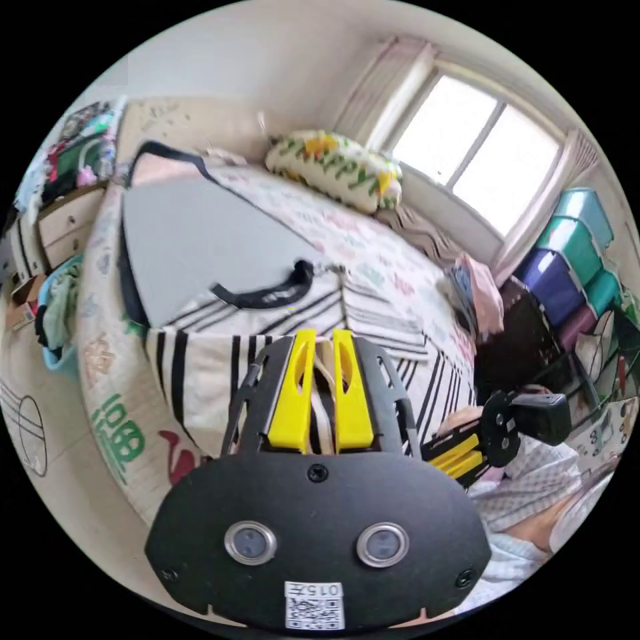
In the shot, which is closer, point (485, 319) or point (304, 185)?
point (485, 319)

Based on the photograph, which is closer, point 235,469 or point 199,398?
point 235,469

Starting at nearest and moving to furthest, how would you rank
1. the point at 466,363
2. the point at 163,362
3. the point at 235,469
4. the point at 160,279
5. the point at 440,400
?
the point at 235,469, the point at 163,362, the point at 160,279, the point at 440,400, the point at 466,363

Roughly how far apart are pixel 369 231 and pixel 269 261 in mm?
750

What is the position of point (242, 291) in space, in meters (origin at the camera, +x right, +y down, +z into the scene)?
(-0.141, -0.061, 0.310)

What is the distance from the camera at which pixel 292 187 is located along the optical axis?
101.6cm

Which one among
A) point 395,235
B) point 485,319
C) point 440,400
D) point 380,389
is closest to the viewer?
point 380,389

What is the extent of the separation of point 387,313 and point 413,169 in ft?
5.594

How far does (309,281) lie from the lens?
369 mm

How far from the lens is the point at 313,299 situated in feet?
1.157

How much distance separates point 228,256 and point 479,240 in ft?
5.850

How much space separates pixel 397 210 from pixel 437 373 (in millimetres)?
1300

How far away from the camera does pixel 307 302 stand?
1.117 ft

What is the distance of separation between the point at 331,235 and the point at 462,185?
1.618m

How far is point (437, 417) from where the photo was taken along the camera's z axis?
0.302 m

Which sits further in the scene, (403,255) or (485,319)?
(403,255)

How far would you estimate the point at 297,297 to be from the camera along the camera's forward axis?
0.335 metres

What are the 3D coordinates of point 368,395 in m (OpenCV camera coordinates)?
(0.020, 0.030, 0.077)

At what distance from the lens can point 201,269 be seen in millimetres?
303

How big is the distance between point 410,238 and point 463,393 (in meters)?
1.170

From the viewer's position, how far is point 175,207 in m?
0.411

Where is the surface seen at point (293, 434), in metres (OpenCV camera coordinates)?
(-0.011, 0.040, 0.062)

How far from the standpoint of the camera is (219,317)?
0.849 feet
